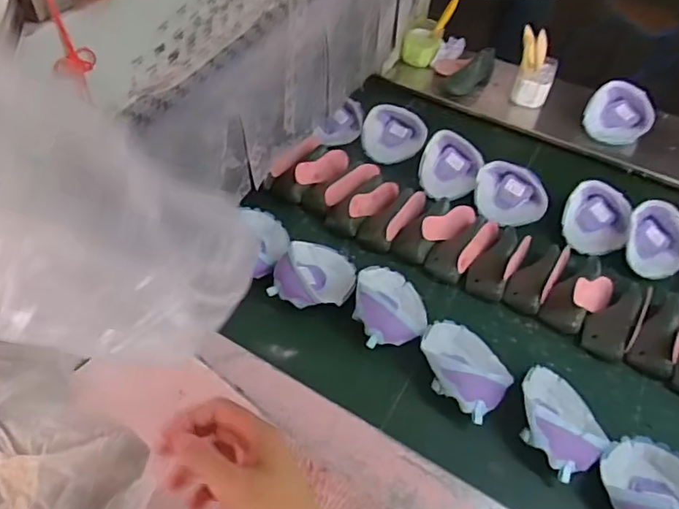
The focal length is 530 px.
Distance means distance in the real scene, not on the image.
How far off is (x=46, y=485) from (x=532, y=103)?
46.52 inches

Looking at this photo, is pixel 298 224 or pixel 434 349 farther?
pixel 298 224

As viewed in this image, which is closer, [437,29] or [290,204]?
[290,204]

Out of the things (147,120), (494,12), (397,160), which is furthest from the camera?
(494,12)

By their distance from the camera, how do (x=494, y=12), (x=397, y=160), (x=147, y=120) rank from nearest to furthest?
(x=147, y=120)
(x=397, y=160)
(x=494, y=12)

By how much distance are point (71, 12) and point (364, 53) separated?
2.386ft

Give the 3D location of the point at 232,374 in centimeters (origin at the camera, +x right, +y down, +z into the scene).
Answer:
(-15.6, 17.6, 76.4)

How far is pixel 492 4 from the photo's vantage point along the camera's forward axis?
6.962 ft

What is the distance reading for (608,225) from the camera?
3.361ft

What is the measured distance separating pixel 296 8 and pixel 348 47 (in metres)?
0.256

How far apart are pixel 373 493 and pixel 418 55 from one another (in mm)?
1021

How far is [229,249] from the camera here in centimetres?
43.9

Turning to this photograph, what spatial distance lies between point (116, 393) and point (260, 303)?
265mm

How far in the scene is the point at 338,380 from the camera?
0.817 meters

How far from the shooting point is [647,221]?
1008mm

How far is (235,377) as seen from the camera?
30.04 inches

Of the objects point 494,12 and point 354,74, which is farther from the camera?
point 494,12

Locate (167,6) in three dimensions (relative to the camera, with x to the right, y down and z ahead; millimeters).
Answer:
(-195, -281, 590)

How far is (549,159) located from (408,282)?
0.471 metres

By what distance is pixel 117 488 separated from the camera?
0.417 metres

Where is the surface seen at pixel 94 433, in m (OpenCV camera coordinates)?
(-0.201, 0.147, 0.424)

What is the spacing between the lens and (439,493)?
27.17 inches

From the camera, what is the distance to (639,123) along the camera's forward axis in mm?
1168
